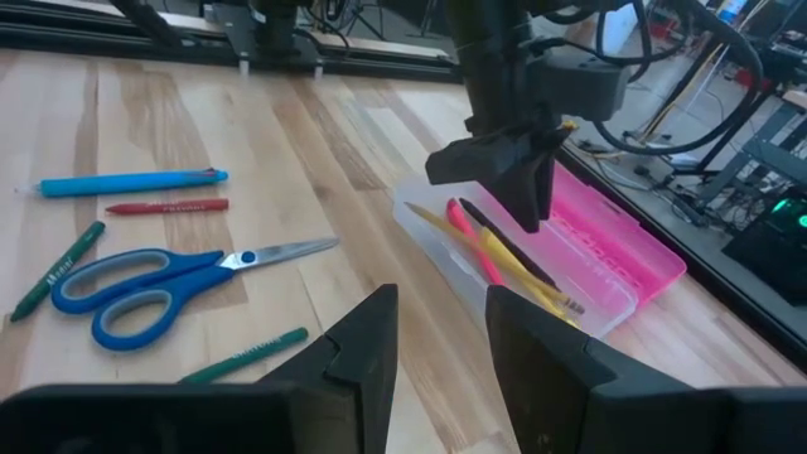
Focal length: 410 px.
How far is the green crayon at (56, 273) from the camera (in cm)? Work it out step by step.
Actual span: about 8.5 cm
Endpoints: (12, 322), (102, 223)
Apparent span = sqrt((102 - 12)^2 + (322 - 223)^2) = 134 px
Depth = focal length * actual span / apparent span = 410 * 8.5 / 134 = 26.0 cm
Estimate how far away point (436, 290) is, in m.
0.354
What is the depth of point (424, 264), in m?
0.375
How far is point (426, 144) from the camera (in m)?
0.550
